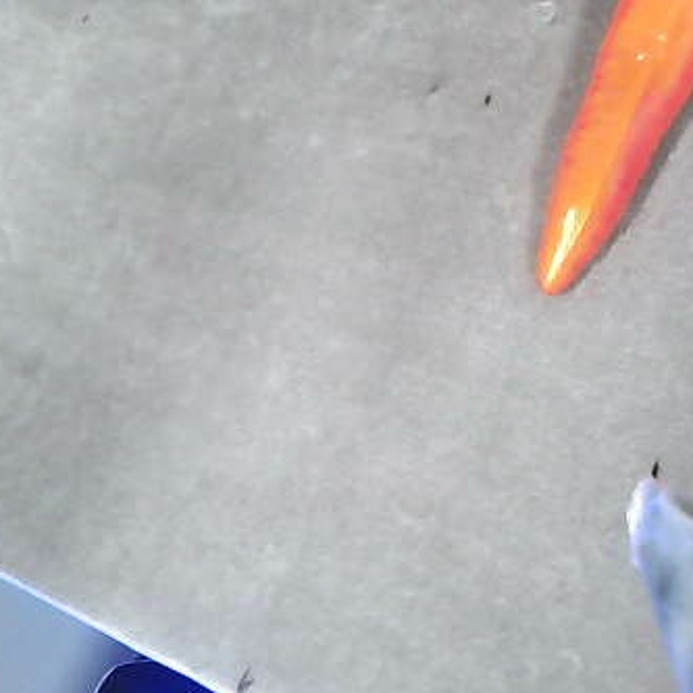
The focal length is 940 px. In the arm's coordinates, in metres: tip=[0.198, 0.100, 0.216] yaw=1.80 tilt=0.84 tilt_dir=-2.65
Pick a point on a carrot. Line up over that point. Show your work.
Carrot: pixel (673, 11)
Going straight down, the gripper lands at: (479, 653)
Error right in the picture ≈ 0.088 m
Error up in the picture ≈ 0.211 m
Picture right, in the arm's axes = (cos(yaw), sin(yaw)) = (cos(1.80), sin(1.80)) = (-0.227, 0.974)
Picture up, in the arm's axes = (-sin(yaw), cos(yaw)) = (-0.974, -0.227)
Move = error right · picture right + error up · picture up = 0.088 · (-0.227, 0.974) + 0.211 · (-0.974, -0.227) = (-0.225, 0.038) m
New position = tip + move = (0.198, 0.100) + (-0.225, 0.038) = (-0.027, 0.138) m
Length of the move = √((-0.225)² + 0.038²) = 0.228 m
Lined up to begin with (within 0.02 m)? 0.228 ≥ 0.02, so no
